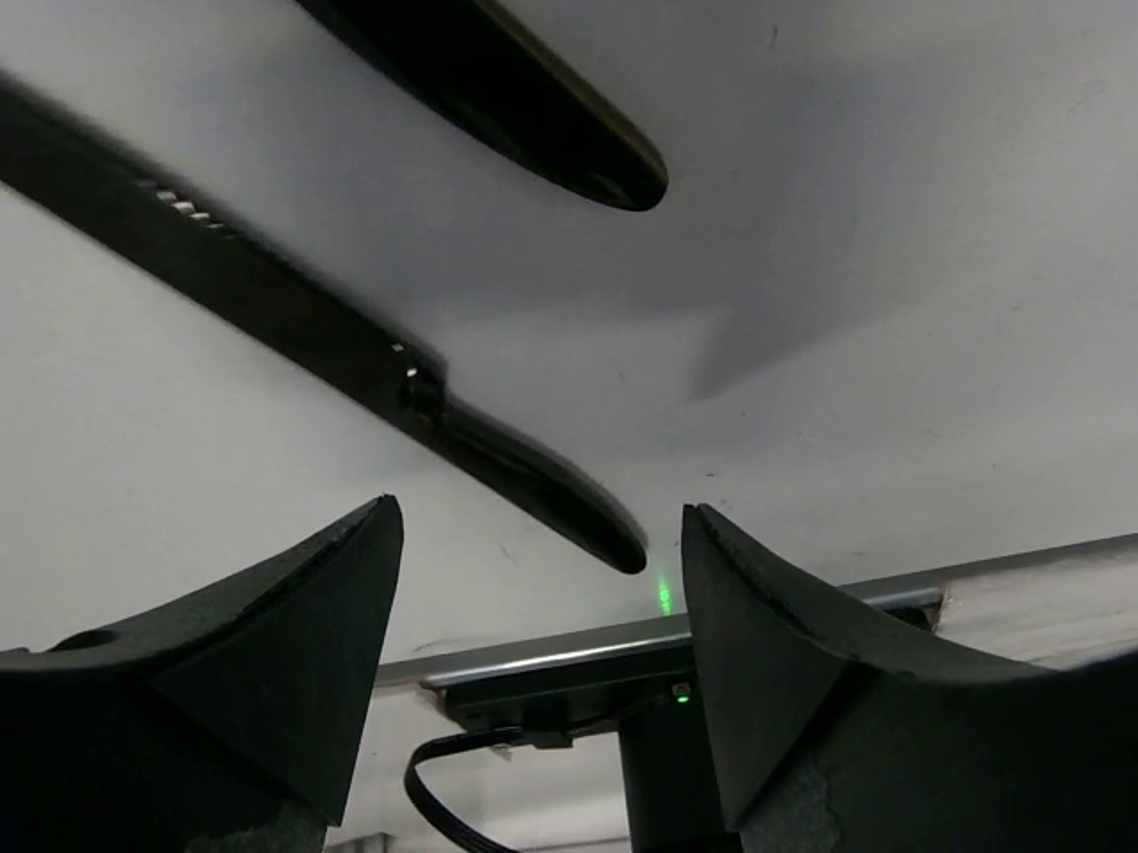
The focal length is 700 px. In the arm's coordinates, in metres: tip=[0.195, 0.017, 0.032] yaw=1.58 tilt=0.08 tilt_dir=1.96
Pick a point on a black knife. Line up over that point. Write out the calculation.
Black knife: pixel (57, 160)
Where the gripper would land: (534, 413)
Offset right in the picture ≈ -0.074 m
Offset up in the picture ≈ 0.069 m
Picture right, in the arm's axes = (cos(yaw), sin(yaw)) = (cos(1.58), sin(1.58)) = (-0.009, 1.000)
Picture up, in the arm's axes = (-sin(yaw), cos(yaw)) = (-1.000, -0.009)
Move = offset right * picture right + offset up * picture up = -0.074 * (-0.009, 1.000) + 0.069 * (-1.000, -0.009) = (-0.068, -0.075) m
Target = tip + move = (0.195, 0.017) + (-0.068, -0.075) = (0.127, -0.058) m
Length of the move = sqrt((-0.068)^2 + (-0.075)^2) = 0.101 m
Lined up before moving (within 0.02 m)? 0.101 >= 0.02, so no
